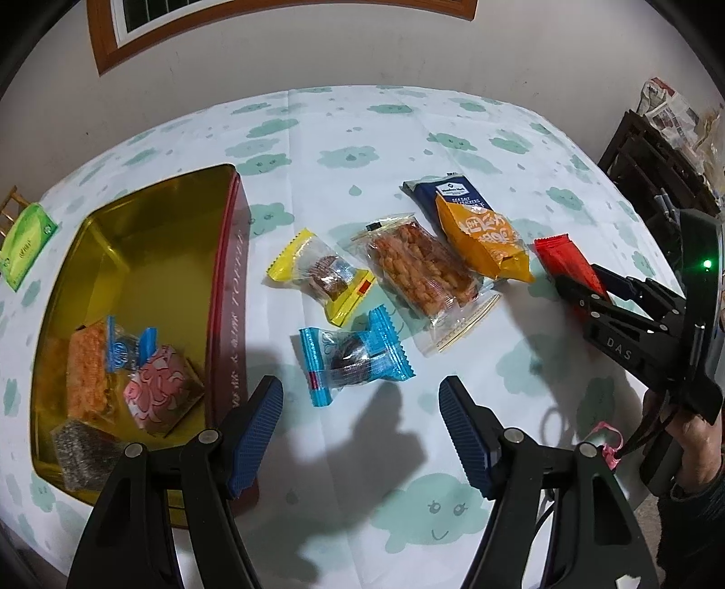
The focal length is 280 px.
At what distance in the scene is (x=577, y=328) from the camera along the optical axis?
0.590 feet

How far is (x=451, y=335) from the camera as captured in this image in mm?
165

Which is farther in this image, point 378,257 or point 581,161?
point 581,161

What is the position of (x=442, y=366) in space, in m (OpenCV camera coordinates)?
(0.050, 0.036, 0.163)

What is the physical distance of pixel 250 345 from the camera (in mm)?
163

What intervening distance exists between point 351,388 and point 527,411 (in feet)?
0.379

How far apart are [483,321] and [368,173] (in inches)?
6.91

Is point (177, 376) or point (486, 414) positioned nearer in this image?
point (486, 414)

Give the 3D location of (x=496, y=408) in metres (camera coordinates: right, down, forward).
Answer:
(0.084, 0.062, 0.151)

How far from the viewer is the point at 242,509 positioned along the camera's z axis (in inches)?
4.54

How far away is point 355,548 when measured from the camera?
0.357ft

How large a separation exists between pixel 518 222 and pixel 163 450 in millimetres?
302

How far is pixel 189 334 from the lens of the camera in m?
0.163

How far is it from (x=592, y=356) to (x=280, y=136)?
40.1 centimetres

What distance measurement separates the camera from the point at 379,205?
227 mm

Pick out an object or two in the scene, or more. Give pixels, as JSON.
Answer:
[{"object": "window", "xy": [162, 7]}, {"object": "dark shelf", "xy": [656, 150]}]

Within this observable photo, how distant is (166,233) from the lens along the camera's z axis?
20.3 centimetres

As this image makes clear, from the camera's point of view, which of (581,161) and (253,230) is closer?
(253,230)
